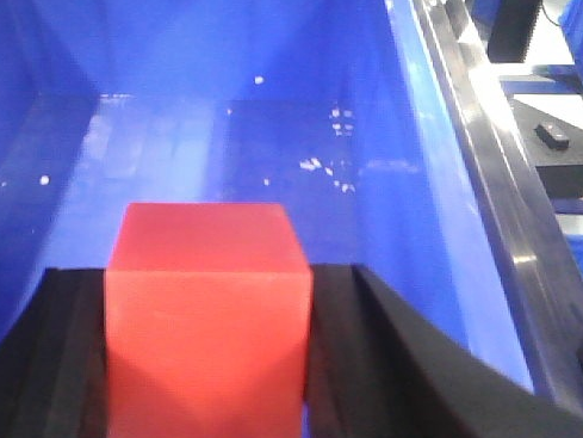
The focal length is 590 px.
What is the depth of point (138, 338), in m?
0.10
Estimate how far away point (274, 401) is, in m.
0.11
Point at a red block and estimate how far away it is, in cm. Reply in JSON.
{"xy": [208, 322], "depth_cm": 10.3}
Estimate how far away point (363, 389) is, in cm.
9.7
